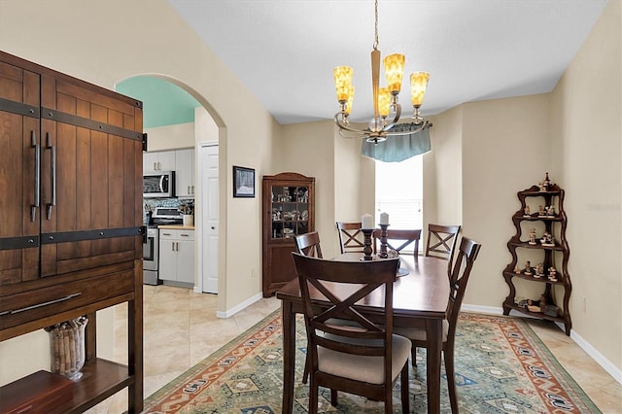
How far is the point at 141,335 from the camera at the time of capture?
6.12ft

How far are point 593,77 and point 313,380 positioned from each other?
306 cm

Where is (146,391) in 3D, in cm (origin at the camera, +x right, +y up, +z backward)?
(-108, -121, -207)

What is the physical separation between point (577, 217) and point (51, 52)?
4135 mm

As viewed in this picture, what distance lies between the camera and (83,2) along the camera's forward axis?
6.59 ft

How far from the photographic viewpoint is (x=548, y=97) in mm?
3375

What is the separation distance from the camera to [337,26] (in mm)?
2639

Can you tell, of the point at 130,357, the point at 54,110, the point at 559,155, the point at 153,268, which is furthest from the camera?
the point at 153,268

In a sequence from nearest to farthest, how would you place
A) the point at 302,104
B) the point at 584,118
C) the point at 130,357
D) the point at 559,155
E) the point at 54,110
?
the point at 54,110
the point at 130,357
the point at 584,118
the point at 559,155
the point at 302,104

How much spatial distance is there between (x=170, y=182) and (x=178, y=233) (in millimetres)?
921

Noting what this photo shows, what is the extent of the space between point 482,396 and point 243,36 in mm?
3400

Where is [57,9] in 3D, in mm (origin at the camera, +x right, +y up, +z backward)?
(-1499, 1171, -1868)

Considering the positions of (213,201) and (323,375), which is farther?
(213,201)

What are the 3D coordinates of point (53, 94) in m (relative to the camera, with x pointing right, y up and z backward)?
(-1.18, 0.52, -1.45)

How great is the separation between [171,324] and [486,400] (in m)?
2.83

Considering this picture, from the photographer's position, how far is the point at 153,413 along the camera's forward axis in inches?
72.6

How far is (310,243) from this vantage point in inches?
98.0

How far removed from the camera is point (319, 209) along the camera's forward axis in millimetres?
4441

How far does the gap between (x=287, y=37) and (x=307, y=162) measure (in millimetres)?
1924

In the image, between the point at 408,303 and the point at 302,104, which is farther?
the point at 302,104

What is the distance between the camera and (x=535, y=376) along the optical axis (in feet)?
7.34

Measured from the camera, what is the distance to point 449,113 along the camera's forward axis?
12.9 ft

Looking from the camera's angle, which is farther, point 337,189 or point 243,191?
point 337,189
